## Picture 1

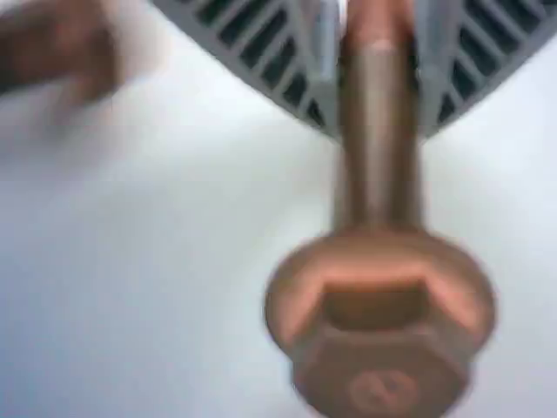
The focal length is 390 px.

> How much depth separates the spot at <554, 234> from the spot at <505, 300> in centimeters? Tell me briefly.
Just about 2.4 centimeters.
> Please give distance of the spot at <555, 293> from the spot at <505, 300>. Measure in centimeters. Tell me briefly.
Best guess: 1.6 centimeters.
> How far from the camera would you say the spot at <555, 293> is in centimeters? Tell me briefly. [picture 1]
About 12.9 centimeters from the camera.
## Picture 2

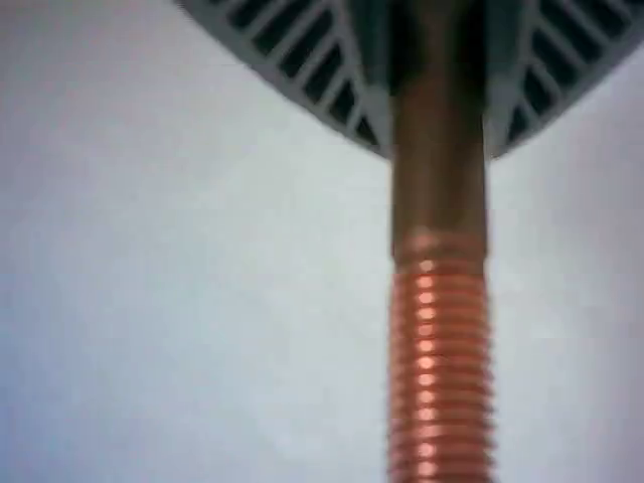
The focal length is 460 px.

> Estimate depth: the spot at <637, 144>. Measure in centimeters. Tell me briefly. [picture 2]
That's 16.6 centimeters.
